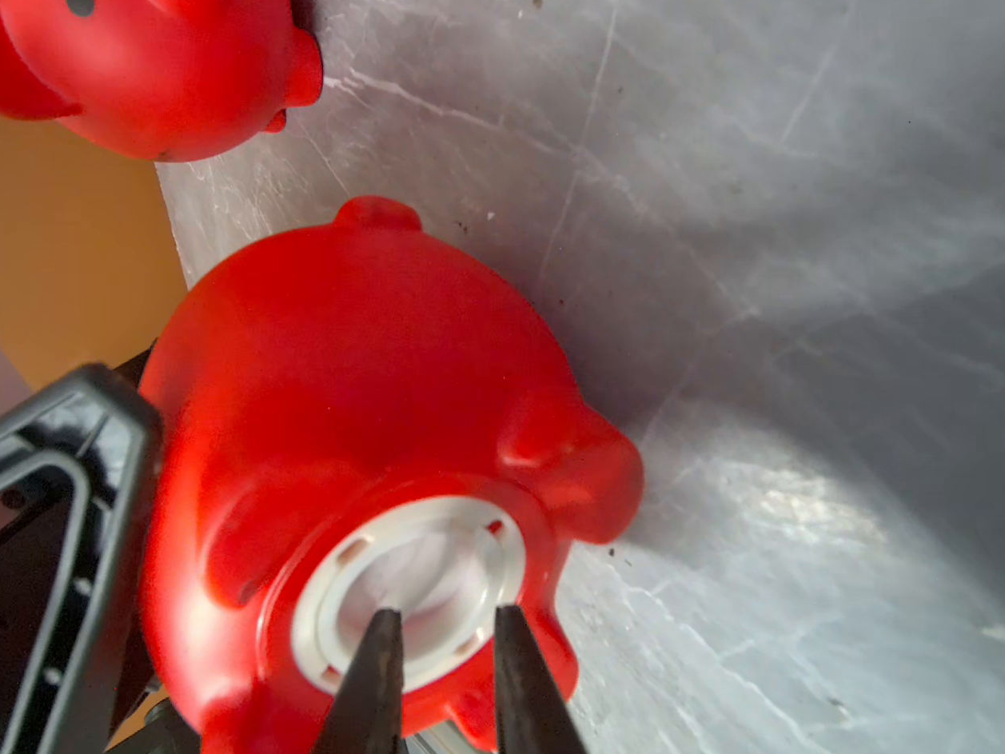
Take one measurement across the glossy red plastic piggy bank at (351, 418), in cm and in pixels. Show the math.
Physical size ≈ 10.2 cm
Edge pixels: (291, 231), (447, 719)
Apparent size = √((447 - 291)² + (719 - 231)²) = 512 px
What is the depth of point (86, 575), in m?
0.090
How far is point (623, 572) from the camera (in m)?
0.141
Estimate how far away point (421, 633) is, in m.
0.109
